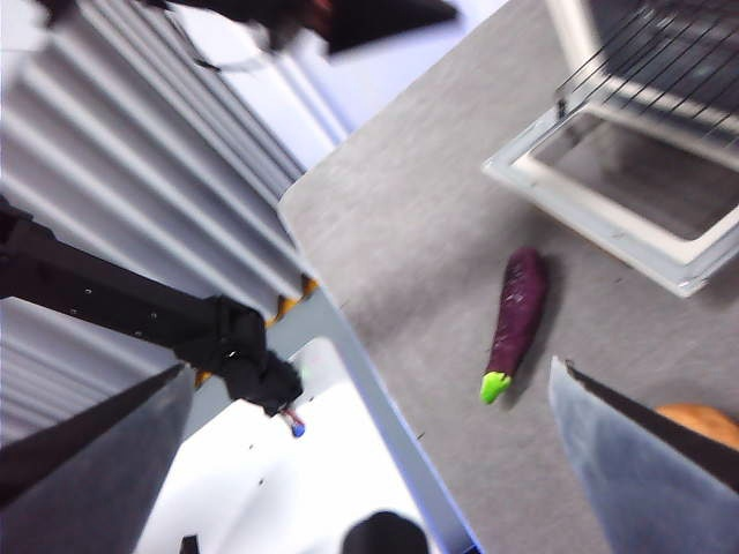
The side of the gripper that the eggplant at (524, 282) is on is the right.
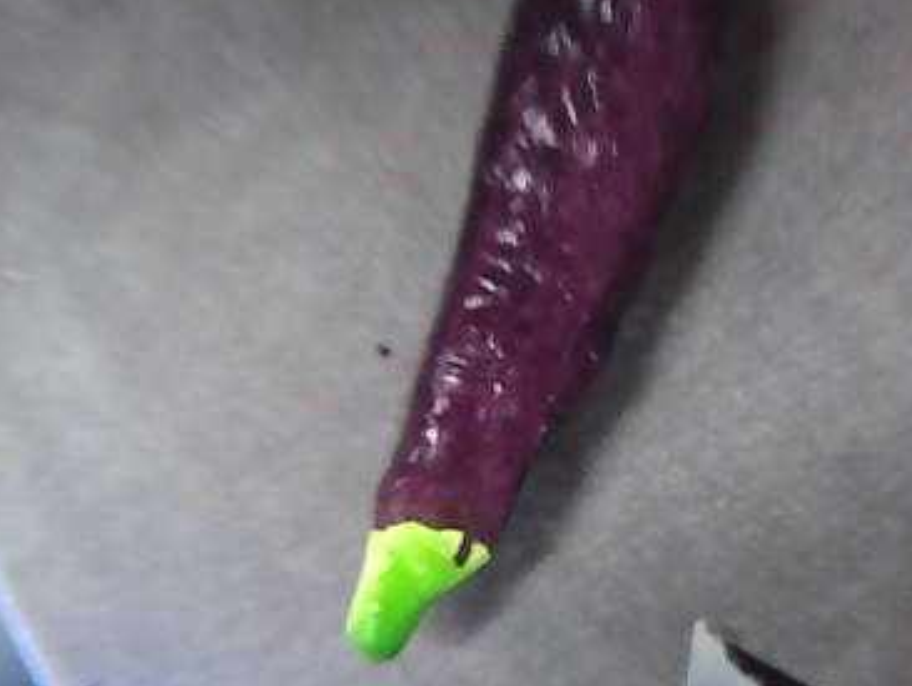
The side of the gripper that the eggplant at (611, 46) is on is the right.
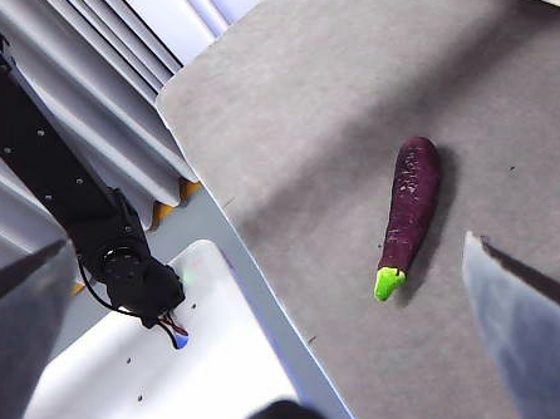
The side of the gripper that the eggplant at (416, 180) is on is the right.
